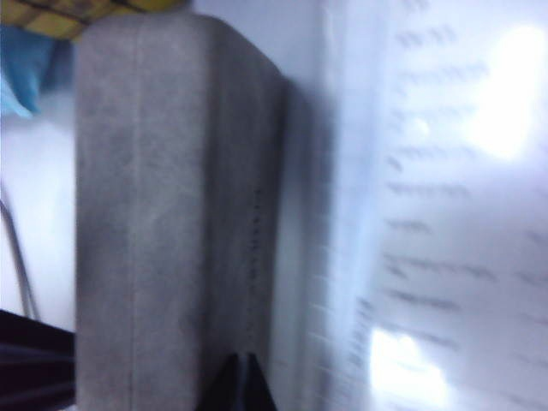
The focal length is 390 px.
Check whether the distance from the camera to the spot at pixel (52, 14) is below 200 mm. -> yes
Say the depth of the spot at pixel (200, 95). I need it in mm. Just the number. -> 76
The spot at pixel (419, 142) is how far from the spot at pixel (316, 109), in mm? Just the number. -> 36
